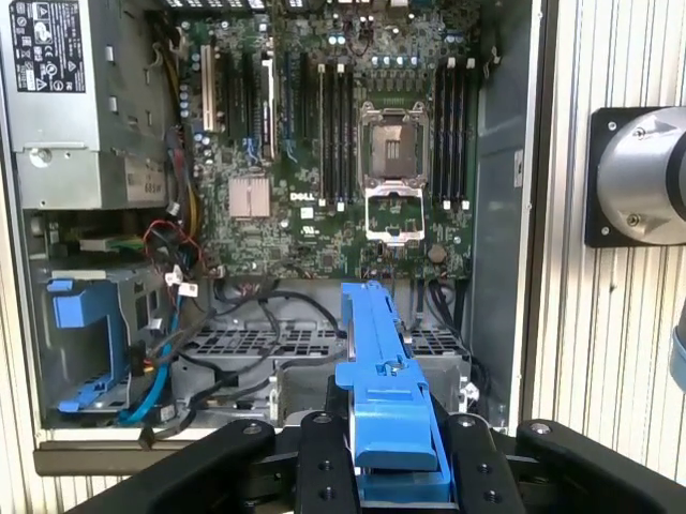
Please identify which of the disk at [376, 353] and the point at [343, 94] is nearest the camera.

The disk at [376, 353], I think.

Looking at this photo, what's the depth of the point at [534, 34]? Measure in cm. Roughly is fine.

32 centimetres from the camera.

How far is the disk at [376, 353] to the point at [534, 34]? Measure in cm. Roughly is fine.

Straight line: 30 centimetres.

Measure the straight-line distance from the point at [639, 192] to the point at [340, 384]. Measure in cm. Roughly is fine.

My estimate is 46 centimetres.

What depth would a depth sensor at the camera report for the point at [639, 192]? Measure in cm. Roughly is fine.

44 centimetres or so.

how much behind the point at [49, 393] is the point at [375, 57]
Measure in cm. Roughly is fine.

It's 8 centimetres deeper.

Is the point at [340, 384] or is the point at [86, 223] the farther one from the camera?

The point at [86, 223], by depth.

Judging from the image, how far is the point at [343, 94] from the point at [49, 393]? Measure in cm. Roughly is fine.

About 40 centimetres, straight-line.

